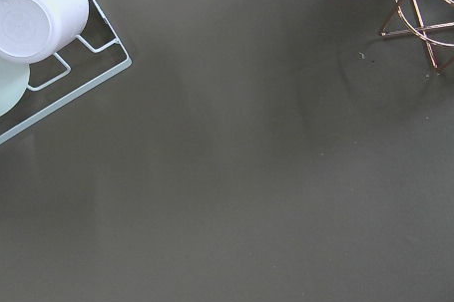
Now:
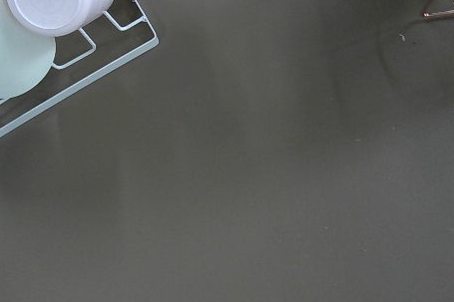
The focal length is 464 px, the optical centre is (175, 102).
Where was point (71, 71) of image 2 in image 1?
[46, 92]
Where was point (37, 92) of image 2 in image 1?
[13, 114]
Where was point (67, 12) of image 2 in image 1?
[38, 41]
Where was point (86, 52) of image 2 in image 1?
[61, 74]
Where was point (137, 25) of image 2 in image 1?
[110, 47]
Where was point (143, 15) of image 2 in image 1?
[115, 37]
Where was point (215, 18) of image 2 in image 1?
[185, 39]
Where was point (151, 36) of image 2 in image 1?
[124, 57]
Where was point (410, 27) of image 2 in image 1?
[369, 46]
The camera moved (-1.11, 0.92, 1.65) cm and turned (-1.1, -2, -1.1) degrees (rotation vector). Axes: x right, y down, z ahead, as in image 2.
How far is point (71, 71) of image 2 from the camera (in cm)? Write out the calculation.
Match in image 1: (46, 92)
Lens distortion: small
With the camera's turn undone = (46, 92) rotated by (1.1, 2, 1.1) degrees = (64, 81)
Shift in y = 81 - 71 = 10 px
Pixels from centre = 81 - 102 = -21 px
Depth = (focal length * move down - pixels from centre * move ahead) / shift = (464 * 0.92 - (-21) * 1.65) / 10 = (426.88 - (-34.65)) / 10 = 461.53 / 10 = 46.2 cm
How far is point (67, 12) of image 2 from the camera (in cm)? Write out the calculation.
Match in image 1: (38, 41)
Lens distortion: small
With the camera's turn undone = (38, 41) rotated by (1.1, 2, 1.1) degrees = (56, 30)
Shift in y = 30 - 12 = 18 px
Pixels from centre = 30 - 102 = -72 px
Depth = (focal length * move down - pixels from centre * move ahead) / shift = (464 * 0.92 - (-72) * 1.65) / 18 = (426.88 - (-118.8)) / 18 = 545.68 / 18 = 30.3 cm
